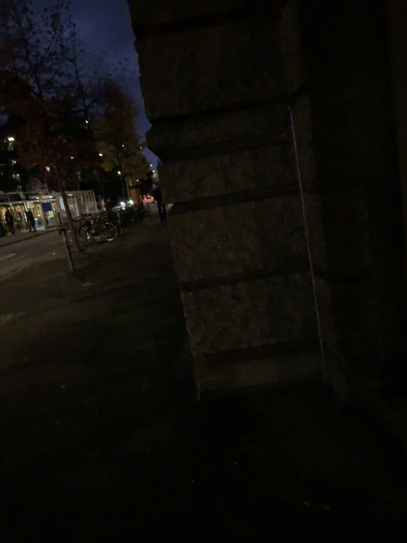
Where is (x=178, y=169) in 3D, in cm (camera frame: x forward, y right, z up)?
(276, -15, 58)

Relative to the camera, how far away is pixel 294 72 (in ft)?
8.68

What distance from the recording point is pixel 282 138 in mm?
2734

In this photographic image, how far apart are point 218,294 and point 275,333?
0.46m

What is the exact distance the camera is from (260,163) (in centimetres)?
276

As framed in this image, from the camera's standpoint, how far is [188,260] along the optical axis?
2854 mm

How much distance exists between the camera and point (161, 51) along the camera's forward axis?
2.65m

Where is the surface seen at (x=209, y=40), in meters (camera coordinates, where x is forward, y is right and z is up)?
(2.64, 0.04, 1.31)

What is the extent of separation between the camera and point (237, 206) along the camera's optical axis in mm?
2803

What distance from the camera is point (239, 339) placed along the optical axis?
2979mm

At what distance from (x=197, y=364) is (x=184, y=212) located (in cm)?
102

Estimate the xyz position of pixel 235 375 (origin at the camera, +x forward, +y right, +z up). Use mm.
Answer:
(3027, 219, -734)

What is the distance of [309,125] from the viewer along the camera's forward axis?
92.3 inches

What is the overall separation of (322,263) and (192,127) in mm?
1106

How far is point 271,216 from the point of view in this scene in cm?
283
